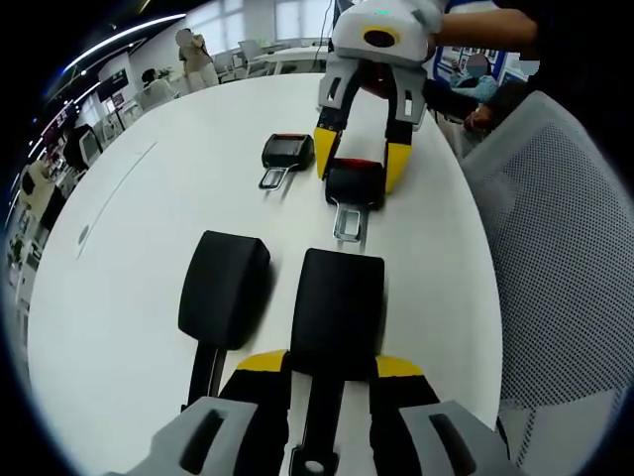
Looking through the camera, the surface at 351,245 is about 169 mm away.
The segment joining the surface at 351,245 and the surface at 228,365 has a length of 132 mm.
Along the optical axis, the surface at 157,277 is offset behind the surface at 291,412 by 42 mm.
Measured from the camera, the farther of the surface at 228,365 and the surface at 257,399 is the surface at 228,365.
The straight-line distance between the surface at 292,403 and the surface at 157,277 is 161 mm.
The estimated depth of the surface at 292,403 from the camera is 111 mm.
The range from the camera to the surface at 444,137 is 280 mm.
